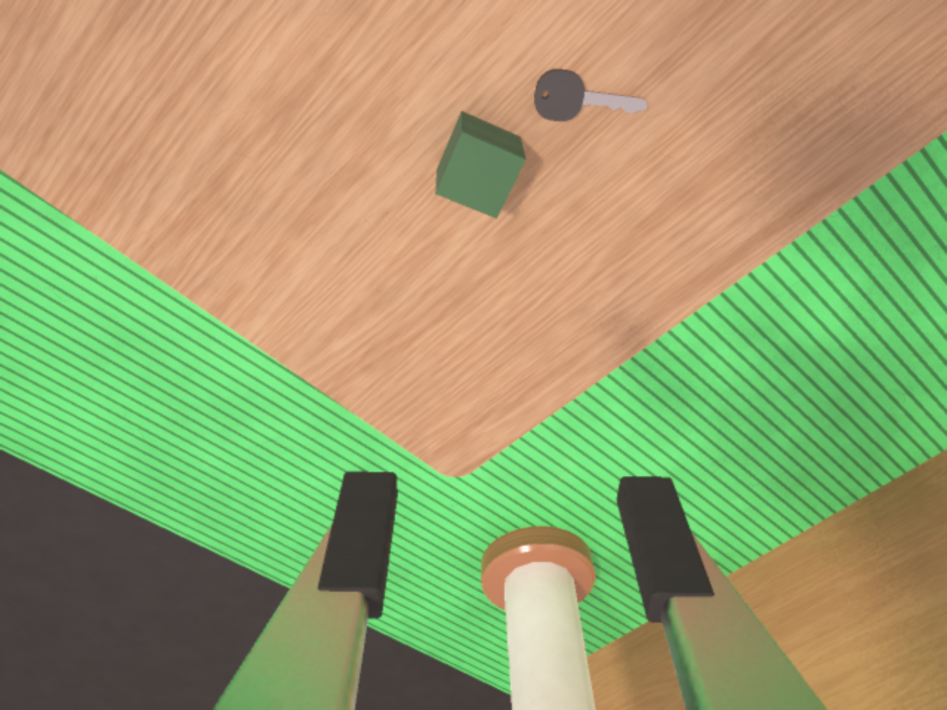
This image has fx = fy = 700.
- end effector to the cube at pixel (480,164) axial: 226mm
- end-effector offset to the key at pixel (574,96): 44mm right, then 30mm up, then 255mm forward
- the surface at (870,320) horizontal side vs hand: right
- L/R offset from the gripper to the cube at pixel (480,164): 3mm left
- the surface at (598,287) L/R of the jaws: right
